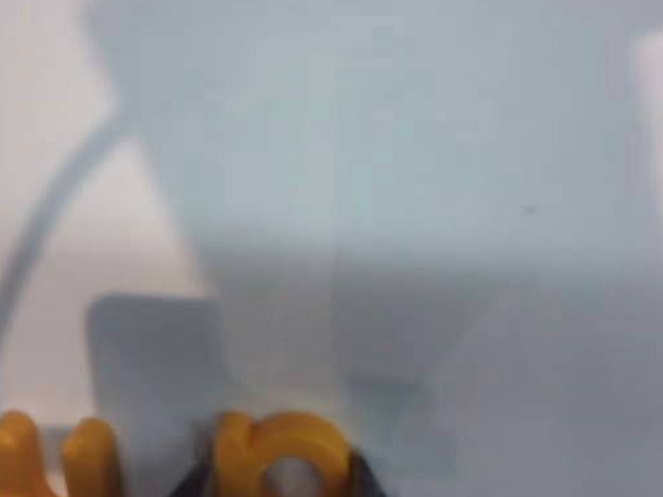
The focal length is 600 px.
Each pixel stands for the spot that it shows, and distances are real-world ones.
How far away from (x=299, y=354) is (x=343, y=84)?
0.138 feet

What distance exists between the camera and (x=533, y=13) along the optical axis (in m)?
0.074

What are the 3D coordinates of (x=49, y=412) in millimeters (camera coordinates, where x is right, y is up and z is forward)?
(-49, -28, 106)

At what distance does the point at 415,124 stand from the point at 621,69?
2.6 centimetres

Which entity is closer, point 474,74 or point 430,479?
point 474,74

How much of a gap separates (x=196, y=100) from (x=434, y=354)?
5.1cm

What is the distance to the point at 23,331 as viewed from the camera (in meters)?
0.100

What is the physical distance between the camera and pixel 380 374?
9.4cm

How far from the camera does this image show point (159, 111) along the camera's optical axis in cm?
8.5

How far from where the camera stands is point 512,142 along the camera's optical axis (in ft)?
0.261

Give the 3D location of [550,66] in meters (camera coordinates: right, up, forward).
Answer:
(0.028, 0.023, 0.076)

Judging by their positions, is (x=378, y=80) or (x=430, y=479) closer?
(x=378, y=80)

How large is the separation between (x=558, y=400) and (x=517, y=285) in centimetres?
2.0

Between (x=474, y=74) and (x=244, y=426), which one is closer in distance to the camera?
(x=474, y=74)

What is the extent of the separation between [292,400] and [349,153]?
0.042m

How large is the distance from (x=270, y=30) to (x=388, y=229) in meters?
0.032

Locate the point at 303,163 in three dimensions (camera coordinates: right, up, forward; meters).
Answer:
(-0.004, 0.012, 0.084)

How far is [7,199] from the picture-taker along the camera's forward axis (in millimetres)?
92

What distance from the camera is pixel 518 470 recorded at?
9.7 cm

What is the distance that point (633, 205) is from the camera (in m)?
0.081

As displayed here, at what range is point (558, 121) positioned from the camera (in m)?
0.078
